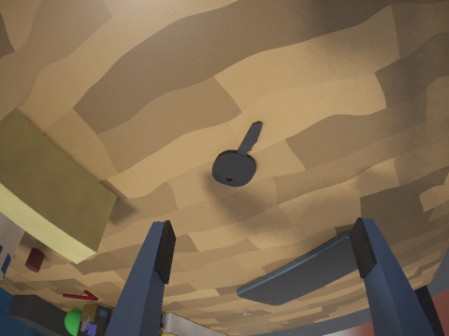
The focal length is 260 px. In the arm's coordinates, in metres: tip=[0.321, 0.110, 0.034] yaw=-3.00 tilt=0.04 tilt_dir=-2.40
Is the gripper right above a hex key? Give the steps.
Hex key: at (82, 297)
Spot straight below the gripper: (257, 162)
Gap right in the picture ~ -0.265 m
Gap up in the picture ~ -0.260 m
Picture right, in the arm's axes = (cos(yaw), sin(yaw)) = (cos(-3.00), sin(-3.00)) = (-0.990, -0.141)
Picture up, in the arm's axes = (-sin(yaw), cos(yaw)) = (0.141, -0.990)
Move = gap right * picture right + gap up * picture up = -0.265 * (-0.990, -0.141) + (-0.260) * (0.141, -0.990) = (0.226, 0.295) m
Goal = tip + move = (0.321, 0.110) + (0.226, 0.295) = (0.547, 0.405) m
Length of the move = sqrt(0.226**2 + 0.295**2) = 0.372 m
Lined up (within 0.02 m)? 0.372 >= 0.02, so no
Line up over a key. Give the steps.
Key: at (238, 161)
Spot straight below the gripper: (257, 162)
Gap right in the picture ~ -0.012 m
Gap up in the picture ~ 0.005 m
Picture right, in the arm's axes = (cos(yaw), sin(yaw)) = (cos(-3.00), sin(-3.00)) = (-0.990, -0.141)
Picture up, in the arm's axes = (-sin(yaw), cos(yaw)) = (0.141, -0.990)
Move = gap right * picture right + gap up * picture up = -0.012 * (-0.990, -0.141) + 0.005 * (0.141, -0.990) = (0.013, -0.003) m
Goal = tip + move = (0.321, 0.110) + (0.013, -0.003) = (0.334, 0.107) m
Length of the move = sqrt(0.013**2 + (-0.003)**2) = 0.013 m
Lined up to begin with (within 0.02 m)? 0.013 < 0.02, so yes
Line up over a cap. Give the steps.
Cap: at (35, 259)
Spot straight below the gripper: (257, 162)
Gap right in the picture ~ -0.258 m
Gap up in the picture ~ -0.126 m
Picture right, in the arm's axes = (cos(yaw), sin(yaw)) = (cos(-3.00), sin(-3.00)) = (-0.990, -0.141)
Picture up, in the arm's axes = (-sin(yaw), cos(yaw)) = (0.141, -0.990)
Move = gap right * picture right + gap up * picture up = -0.258 * (-0.990, -0.141) + (-0.126) * (0.141, -0.990) = (0.238, 0.161) m
Goal = tip + move = (0.321, 0.110) + (0.238, 0.161) = (0.559, 0.271) m
Length of the move = sqrt(0.238**2 + 0.161**2) = 0.287 m
Lined up to begin with (within 0.02 m)? 0.287 >= 0.02, so no
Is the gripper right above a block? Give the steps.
Block: at (40, 188)
Spot straight below the gripper: (257, 162)
Gap right in the picture ~ -0.132 m
Gap up in the picture ~ 0.014 m, after correcting for the viewing angle (in raw pixels, the point is below the landing spot)
Picture right, in the arm's axes = (cos(yaw), sin(yaw)) = (cos(-3.00), sin(-3.00)) = (-0.990, -0.141)
Picture up, in the arm's axes = (-sin(yaw), cos(yaw)) = (0.141, -0.990)
Move = gap right * picture right + gap up * picture up = -0.132 * (-0.990, -0.141) + 0.014 * (0.141, -0.990) = (0.133, 0.005) m
Goal = tip + move = (0.321, 0.110) + (0.133, 0.005) = (0.454, 0.115) m
Length of the move = sqrt(0.133**2 + 0.005**2) = 0.133 m
Lined up (within 0.02 m)? 0.133 >= 0.02, so no
